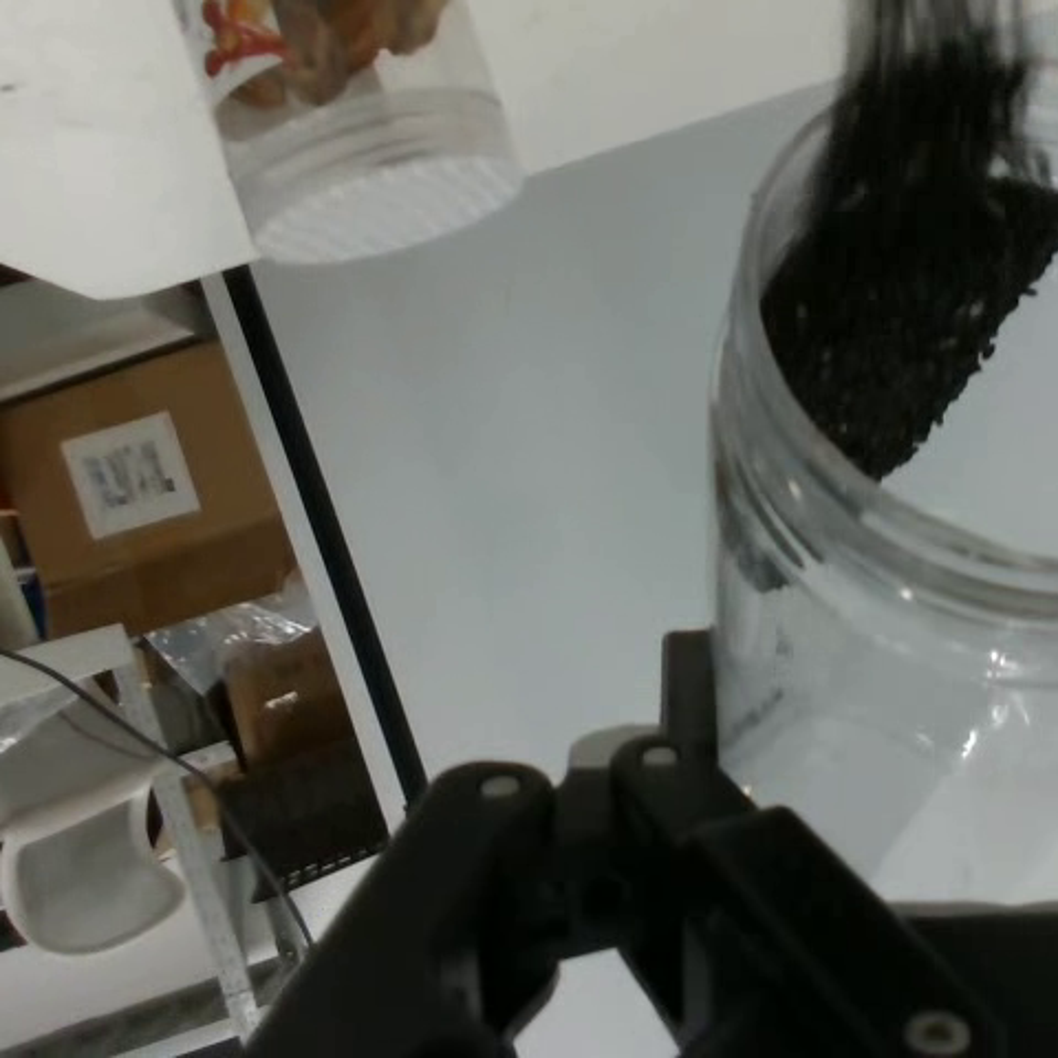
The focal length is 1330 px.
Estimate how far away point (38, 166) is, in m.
0.531
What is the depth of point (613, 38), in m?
0.595
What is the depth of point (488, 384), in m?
1.063
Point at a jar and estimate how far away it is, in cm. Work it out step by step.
Pixel: (360, 120)
Opposite edges: (222, 146), (484, 60)
Size in the image = sqrt((484 - 222)**2 + (146 - 60)**2) = 276 px
Real size ~ 6.2 cm
Depth = focal length * real size / size in the image = 1330 * 6.2 / 276 = 29.9 cm
